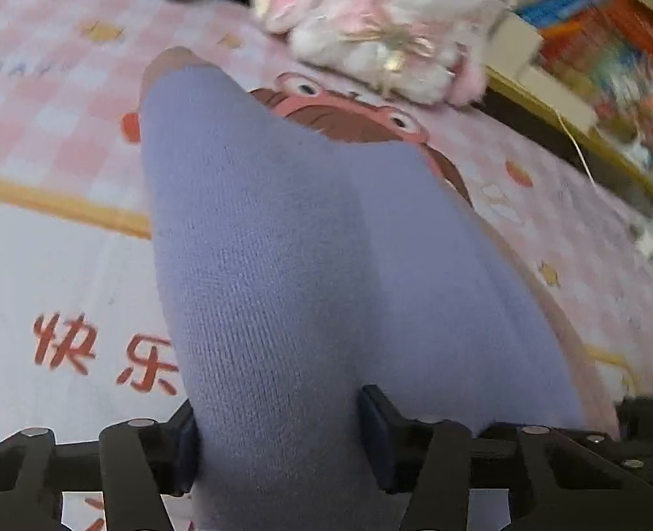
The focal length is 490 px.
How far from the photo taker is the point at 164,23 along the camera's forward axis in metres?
0.359

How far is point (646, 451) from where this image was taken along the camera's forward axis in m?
0.123

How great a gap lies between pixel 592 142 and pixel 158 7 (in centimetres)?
53.8

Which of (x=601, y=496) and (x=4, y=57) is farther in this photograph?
(x=4, y=57)

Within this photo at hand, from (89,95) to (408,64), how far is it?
0.872 feet

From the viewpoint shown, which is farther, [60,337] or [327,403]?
[60,337]

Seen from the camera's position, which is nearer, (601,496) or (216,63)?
(601,496)

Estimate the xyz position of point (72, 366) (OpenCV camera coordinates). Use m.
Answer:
(-0.098, 0.039, 0.169)

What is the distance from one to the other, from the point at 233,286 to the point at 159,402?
72 mm

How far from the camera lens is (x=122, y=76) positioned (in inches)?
11.51

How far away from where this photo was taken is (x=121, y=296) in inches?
7.76

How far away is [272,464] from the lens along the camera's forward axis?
0.114m

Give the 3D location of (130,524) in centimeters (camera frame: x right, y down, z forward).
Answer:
(-2.8, 3.8, 6.0)

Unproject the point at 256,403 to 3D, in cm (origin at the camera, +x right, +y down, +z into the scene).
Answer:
(-1.8, 3.5, 12.1)

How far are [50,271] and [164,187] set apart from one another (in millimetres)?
77

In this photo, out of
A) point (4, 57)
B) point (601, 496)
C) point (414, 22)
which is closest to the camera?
point (601, 496)

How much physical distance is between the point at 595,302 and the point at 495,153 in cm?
17.8

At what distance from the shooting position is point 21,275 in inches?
7.09

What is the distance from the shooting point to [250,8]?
1.448ft

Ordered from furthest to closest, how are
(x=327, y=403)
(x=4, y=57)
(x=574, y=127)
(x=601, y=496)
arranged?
(x=574, y=127), (x=4, y=57), (x=327, y=403), (x=601, y=496)

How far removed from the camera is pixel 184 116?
17.9 centimetres

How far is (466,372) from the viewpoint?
16.9 cm

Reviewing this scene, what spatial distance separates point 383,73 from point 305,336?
12.75 inches
